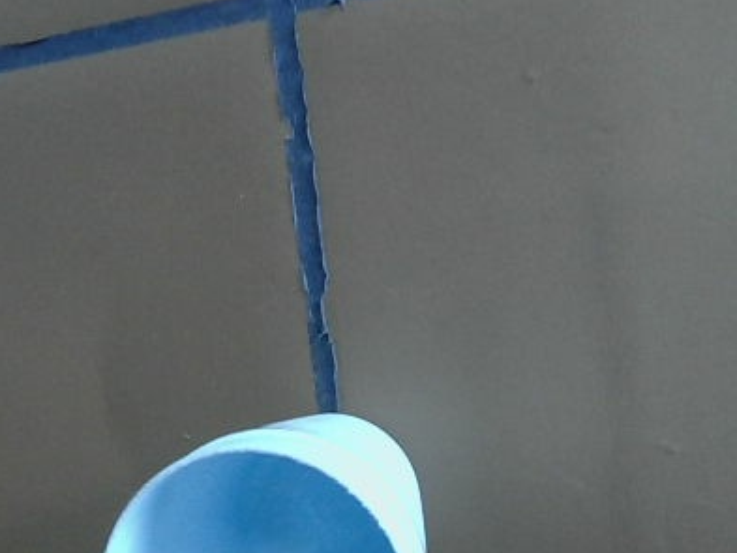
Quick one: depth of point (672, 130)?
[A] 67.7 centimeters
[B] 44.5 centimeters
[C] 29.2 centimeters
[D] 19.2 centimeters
[C]
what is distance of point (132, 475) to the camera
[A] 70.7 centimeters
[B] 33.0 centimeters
[B]
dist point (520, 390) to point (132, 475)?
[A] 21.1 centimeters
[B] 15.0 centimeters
[B]
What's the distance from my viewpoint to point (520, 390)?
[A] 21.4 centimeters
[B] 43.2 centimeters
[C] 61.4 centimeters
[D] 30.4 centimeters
[D]
